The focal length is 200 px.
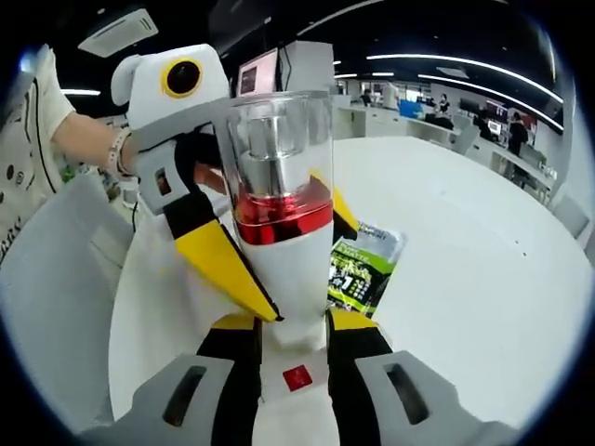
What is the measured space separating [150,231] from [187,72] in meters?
0.310

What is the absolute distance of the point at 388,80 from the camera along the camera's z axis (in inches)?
157.65

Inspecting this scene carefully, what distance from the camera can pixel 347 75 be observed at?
428.8 centimetres

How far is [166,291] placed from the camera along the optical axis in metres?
0.187

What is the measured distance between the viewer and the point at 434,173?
1.405 feet

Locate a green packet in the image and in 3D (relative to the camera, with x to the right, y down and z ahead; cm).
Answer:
(364, 269), at (7.5, 4.9, 19.7)

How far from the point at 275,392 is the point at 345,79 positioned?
6047mm

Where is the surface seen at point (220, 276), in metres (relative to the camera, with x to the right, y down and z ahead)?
(-0.031, 0.023, 0.078)

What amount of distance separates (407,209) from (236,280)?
1.002ft

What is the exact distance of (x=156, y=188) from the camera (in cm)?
9.3

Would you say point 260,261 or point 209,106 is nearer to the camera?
point 260,261

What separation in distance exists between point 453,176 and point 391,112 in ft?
8.223

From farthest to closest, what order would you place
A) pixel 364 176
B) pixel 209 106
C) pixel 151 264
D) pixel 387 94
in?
1. pixel 387 94
2. pixel 364 176
3. pixel 151 264
4. pixel 209 106

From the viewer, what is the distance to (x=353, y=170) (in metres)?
0.438

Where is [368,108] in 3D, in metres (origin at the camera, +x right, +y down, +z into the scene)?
(1.242, -1.935, 2.720)

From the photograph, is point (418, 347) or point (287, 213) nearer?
point (287, 213)

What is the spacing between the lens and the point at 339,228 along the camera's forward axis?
0.110 metres

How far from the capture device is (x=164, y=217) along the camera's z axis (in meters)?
0.327
